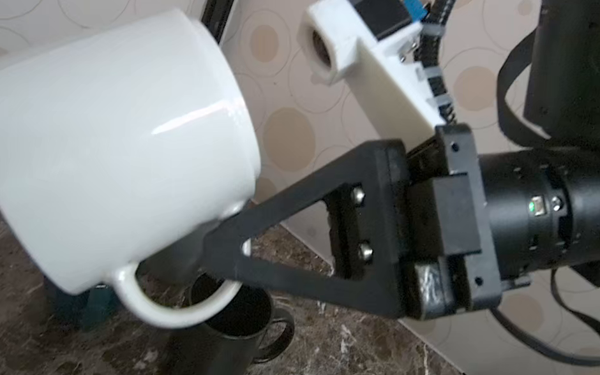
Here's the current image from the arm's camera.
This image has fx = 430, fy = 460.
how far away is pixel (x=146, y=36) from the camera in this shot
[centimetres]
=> 15.7 cm
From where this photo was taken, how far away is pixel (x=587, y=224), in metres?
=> 0.184 m
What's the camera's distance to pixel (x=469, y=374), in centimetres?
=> 67.7 cm
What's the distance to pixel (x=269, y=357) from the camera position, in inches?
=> 18.7 in
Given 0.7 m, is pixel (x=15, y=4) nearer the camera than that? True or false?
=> true
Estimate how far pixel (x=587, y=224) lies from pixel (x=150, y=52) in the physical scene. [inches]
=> 7.6 in
